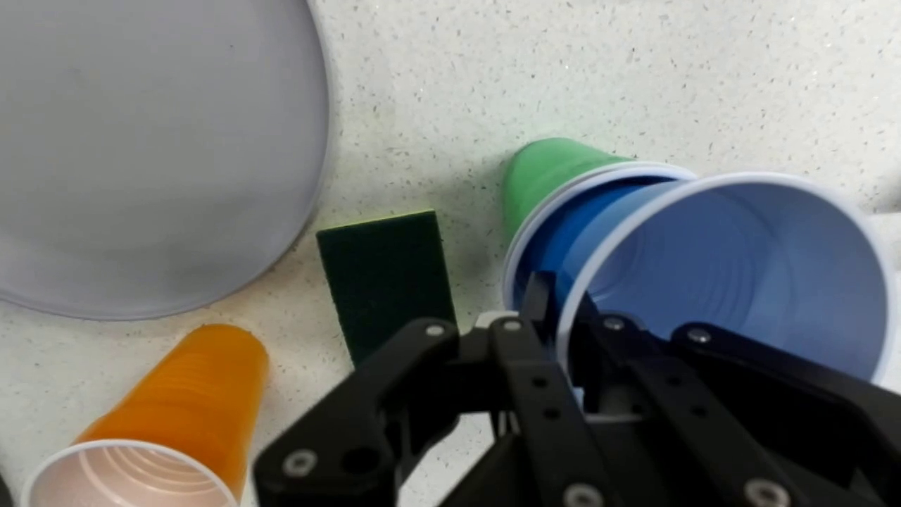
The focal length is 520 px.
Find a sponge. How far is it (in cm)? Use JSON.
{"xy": [383, 254], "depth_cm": 30.2}
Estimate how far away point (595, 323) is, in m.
0.130
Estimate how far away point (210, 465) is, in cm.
23.5
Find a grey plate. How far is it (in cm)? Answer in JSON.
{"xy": [164, 92], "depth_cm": 27.1}
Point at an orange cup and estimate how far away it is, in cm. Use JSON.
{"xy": [192, 462], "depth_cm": 22.5}
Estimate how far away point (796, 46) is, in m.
0.284
